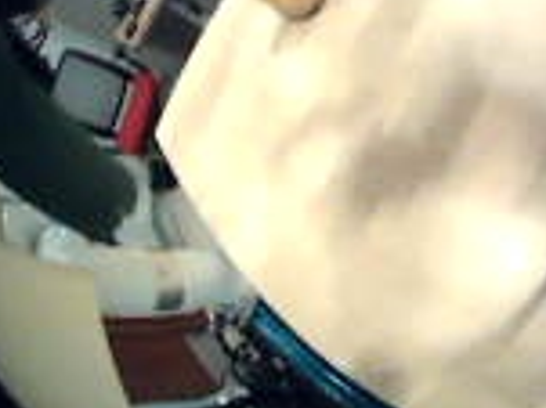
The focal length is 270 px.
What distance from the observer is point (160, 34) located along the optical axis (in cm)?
212.6

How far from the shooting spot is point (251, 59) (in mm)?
473

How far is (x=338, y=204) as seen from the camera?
332mm

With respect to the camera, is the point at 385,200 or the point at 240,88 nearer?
the point at 385,200

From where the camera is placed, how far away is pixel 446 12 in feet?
0.70

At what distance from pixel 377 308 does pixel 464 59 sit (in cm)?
29.4

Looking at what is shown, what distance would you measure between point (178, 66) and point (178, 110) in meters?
2.05

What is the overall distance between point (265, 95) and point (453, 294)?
38.1cm

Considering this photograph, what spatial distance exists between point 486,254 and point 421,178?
100mm

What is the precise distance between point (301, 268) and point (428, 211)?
0.18 metres

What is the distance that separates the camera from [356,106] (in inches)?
12.21

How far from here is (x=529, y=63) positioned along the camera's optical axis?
0.518ft

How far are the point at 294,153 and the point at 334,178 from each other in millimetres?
76

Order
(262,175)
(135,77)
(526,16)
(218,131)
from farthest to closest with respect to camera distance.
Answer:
(135,77) > (218,131) > (262,175) > (526,16)

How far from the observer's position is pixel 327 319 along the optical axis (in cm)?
35.0

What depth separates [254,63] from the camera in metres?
0.47

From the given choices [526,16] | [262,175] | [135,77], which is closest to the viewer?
[526,16]

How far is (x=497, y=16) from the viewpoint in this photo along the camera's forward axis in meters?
0.17

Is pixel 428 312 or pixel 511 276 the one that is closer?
pixel 511 276

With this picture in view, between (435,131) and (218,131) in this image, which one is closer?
(435,131)

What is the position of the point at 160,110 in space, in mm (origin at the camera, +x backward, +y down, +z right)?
(-1771, -535, -759)

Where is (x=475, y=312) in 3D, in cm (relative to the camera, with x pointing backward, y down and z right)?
(-22.6, 12.5, 17.3)

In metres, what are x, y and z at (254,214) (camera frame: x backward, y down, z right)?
(-0.440, 0.016, -0.027)
